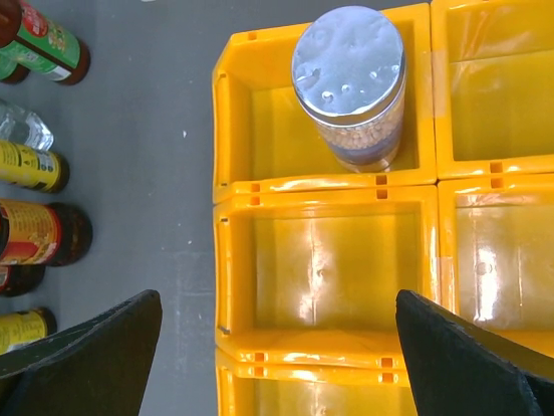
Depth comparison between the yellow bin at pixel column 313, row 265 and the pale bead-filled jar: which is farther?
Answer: yellow bin
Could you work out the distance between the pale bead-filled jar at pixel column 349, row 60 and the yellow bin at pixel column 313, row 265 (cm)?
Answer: 18.9
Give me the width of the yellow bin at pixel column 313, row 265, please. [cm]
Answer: 11.7
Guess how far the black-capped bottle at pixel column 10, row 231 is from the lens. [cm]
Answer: 31.9
